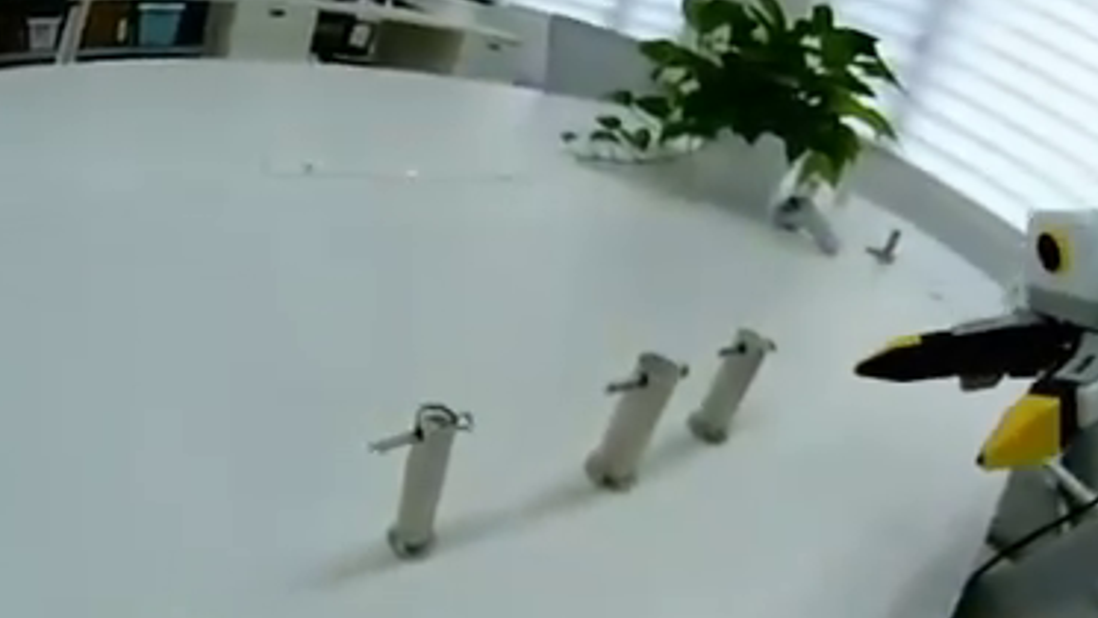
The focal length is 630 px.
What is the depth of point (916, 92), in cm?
203.4
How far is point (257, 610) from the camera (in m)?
0.182
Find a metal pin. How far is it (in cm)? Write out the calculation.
Position in the image: (746, 351)
Opposite edges: (700, 439), (757, 332)
Size in pixels = sqrt((757 - 700)**2 + (439 - 332)**2) = 121 px
Real size ~ 6.9 cm
Depth = focal length * real size / size in pixels = 630 * 6.9 / 121 = 35.9 cm
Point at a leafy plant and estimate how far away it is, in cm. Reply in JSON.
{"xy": [755, 72], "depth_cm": 80.2}
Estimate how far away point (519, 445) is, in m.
0.298
